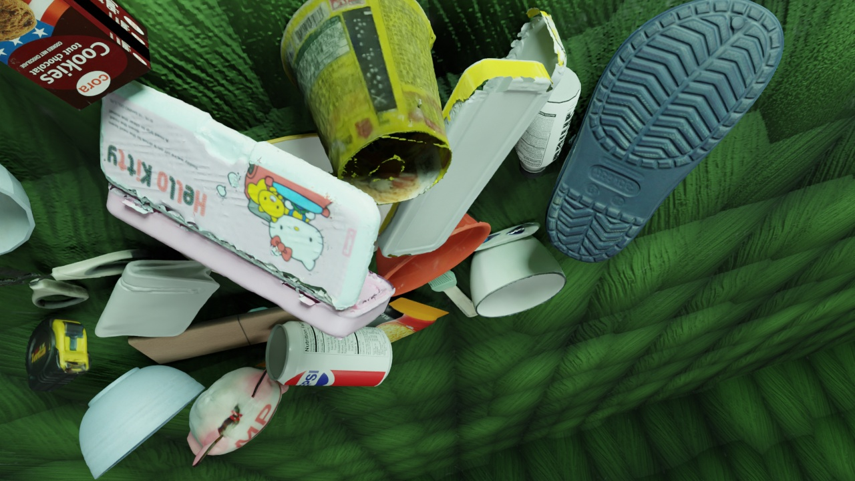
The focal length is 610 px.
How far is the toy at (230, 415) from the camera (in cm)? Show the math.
Edge pixels: (192, 464), (287, 387)
Physical size across the line of sight ≈ 15.6 cm
Size in pixels = √((287 − 192)² + (464 − 387)²) = 122 px
Distance = focal length × physical size / size in pixels = 610 × 15.6 / 122 = 78.0 cm
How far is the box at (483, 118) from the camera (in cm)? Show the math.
Edge pixels: (553, 20), (383, 255)
Physical size across the line of sight ≈ 21.8 cm
Size in pixels = √((553 − 383)² + (255 − 20)²) = 290 px
Distance = focal length × physical size / size in pixels = 610 × 21.8 / 290 = 45.9 cm
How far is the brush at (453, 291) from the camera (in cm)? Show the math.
Edge pixels: (442, 273), (470, 317)
Physical size across the line of sight ≈ 7.1 cm
Size in pixels = √((470 − 442)² + (317 − 273)²) = 52 px
Distance = focal length × physical size / size in pixels = 610 × 7.1 / 52 = 83.3 cm
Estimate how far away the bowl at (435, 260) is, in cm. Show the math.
Edge pixels: (377, 273), (490, 229)
Physical size across the line of sight ≈ 12.1 cm
Size in pixels = √((490 − 377)² + (273 − 229)²) = 121 px
Distance = focal length × physical size / size in pixels = 610 × 12.1 / 121 = 61.0 cm
